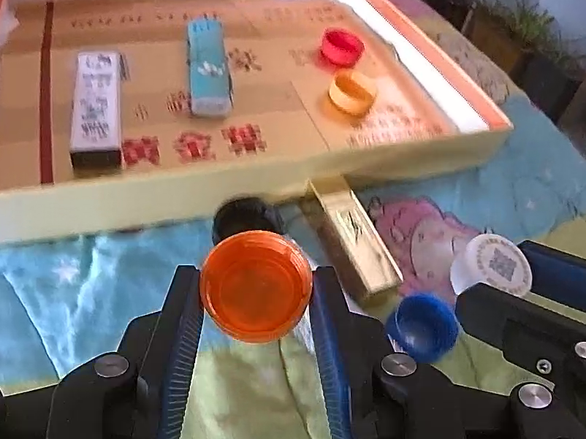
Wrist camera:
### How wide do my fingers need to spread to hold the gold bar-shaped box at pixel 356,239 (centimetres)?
2.5 centimetres

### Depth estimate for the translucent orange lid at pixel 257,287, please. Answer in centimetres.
12.0 centimetres

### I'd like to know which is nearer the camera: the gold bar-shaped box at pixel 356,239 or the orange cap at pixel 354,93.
the gold bar-shaped box

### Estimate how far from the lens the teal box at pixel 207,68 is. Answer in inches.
10.0 inches

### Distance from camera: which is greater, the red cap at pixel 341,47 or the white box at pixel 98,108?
the red cap

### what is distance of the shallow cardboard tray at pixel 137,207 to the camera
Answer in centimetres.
17.9 centimetres

